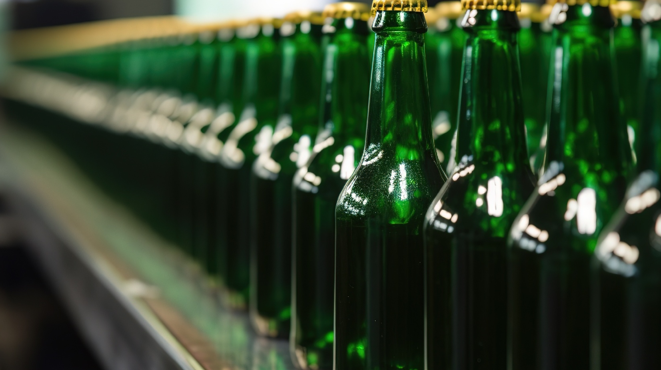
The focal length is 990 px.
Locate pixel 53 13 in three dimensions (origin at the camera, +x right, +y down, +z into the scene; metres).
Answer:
(-1.65, -1.02, 6.04)

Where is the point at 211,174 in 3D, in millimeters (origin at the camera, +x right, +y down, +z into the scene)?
(-139, -12, 1167)

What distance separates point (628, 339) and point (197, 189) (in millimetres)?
872

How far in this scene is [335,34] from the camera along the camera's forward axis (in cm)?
81

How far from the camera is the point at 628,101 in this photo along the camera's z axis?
804mm

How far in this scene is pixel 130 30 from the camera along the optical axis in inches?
82.5

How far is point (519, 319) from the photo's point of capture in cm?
51

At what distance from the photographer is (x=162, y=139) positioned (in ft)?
4.87

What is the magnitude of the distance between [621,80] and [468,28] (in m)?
0.23

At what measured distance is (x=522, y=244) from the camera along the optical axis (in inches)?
19.9

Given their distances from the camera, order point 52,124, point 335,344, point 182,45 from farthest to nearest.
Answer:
point 52,124
point 182,45
point 335,344

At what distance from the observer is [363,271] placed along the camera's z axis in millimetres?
665

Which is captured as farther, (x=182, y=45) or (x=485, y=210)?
(x=182, y=45)

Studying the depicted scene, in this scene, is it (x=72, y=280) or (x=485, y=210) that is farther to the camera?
(x=72, y=280)

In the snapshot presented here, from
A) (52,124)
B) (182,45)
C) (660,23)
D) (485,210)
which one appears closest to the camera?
(660,23)

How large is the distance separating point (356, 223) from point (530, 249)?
186 mm

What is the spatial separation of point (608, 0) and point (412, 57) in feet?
0.57

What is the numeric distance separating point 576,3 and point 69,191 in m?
1.81

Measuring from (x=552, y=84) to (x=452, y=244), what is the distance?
0.11m

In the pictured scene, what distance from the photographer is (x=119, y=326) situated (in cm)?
110

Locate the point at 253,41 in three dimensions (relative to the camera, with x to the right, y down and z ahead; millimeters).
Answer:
(-84, -156, 1089)

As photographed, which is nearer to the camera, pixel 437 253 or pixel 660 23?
pixel 660 23

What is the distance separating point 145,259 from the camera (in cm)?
137
